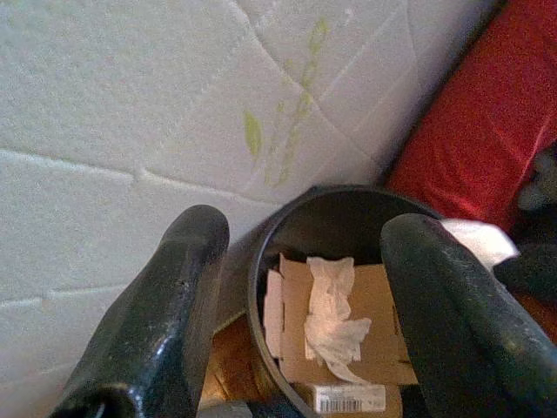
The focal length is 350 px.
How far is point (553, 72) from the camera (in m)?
0.326
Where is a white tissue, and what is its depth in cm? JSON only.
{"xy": [333, 337], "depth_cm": 45.3}
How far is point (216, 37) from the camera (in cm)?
17.7
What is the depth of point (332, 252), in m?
0.514
